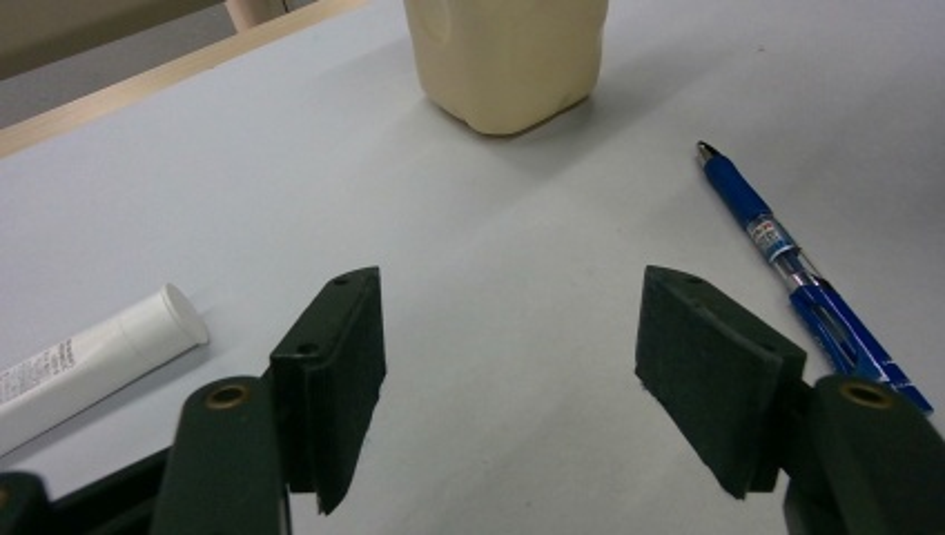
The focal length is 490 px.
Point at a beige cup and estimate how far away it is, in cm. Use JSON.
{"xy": [507, 52], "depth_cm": 21.3}
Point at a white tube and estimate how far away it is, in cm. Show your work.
Location: (90, 364)
Endpoints: (73, 337), (106, 395)
Size in the image = √((106 - 73)² + (395 - 337)²) = 67 px
True size ≈ 2.4 cm
Distance from the camera = focal length × true size / size in the image = 490 × 2.4 / 67 = 17.6 cm
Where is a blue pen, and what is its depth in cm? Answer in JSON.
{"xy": [861, 360], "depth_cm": 15.2}
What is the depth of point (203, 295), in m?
0.21
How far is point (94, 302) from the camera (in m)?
0.21
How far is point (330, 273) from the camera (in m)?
0.21
